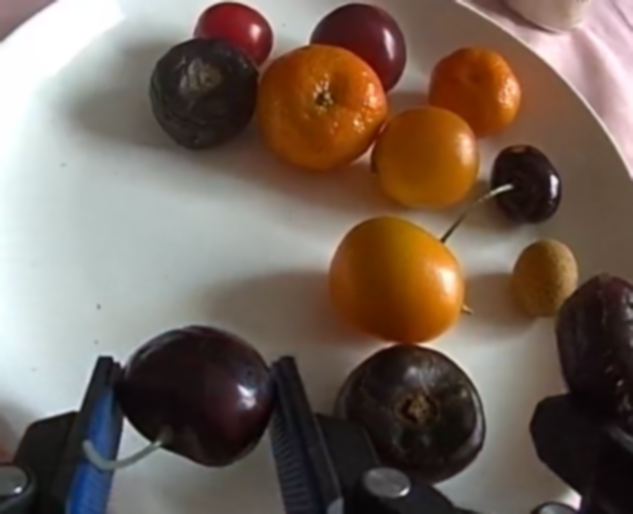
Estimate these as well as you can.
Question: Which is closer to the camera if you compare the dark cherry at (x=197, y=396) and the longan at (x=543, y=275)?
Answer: dark cherry

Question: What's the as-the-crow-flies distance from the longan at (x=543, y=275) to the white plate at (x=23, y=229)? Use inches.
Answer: 6.8

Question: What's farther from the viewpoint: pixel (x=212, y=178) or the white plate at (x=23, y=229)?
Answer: pixel (x=212, y=178)

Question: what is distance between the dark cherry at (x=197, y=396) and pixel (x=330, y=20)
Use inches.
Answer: 6.4

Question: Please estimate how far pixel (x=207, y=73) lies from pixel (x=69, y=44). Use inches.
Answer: 2.4

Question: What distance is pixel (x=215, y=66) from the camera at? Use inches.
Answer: 7.8

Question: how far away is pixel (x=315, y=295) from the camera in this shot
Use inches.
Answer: 7.4

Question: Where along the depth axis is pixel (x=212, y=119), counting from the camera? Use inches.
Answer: 7.8

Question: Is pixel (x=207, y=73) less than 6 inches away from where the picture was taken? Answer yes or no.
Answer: no

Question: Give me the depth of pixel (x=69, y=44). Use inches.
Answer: 8.0

